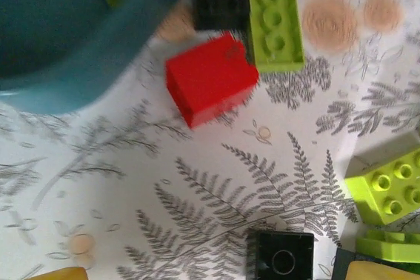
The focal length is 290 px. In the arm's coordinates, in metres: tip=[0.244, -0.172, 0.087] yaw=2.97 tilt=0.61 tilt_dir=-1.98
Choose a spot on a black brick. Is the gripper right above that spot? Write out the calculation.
Black brick: at (281, 260)
Going straight down, the gripper lands at: (194, 250)
Offset right in the picture ≈ 0.043 m
Offset up in the picture ≈ -0.005 m
Picture right, in the arm's axes = (cos(yaw), sin(yaw)) = (cos(2.97), sin(2.97)) = (-0.985, 0.171)
Picture up, in the arm's axes = (-sin(yaw), cos(yaw)) = (-0.171, -0.985)
Move = offset right * picture right + offset up * picture up = 0.043 * (-0.985, 0.171) + (-0.005) * (-0.171, -0.985) = (-0.041, 0.012) m
New position = tip + move = (0.244, -0.172) + (-0.041, 0.012) = (0.203, -0.160) m
Length of the move = sqrt((-0.041)^2 + 0.012^2) = 0.043 m
Lined up (within 0.02 m)? 0.043 >= 0.02, so no
